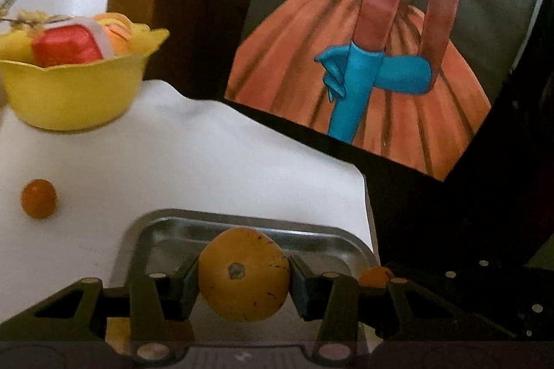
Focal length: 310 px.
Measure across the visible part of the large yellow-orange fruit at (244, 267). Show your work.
Real span ≈ 4.4 cm
Edges: (244, 227), (244, 321)
Apparent span = 321 - 227 = 94 px
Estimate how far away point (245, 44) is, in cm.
58.3
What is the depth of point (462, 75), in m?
0.52
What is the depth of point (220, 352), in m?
0.06
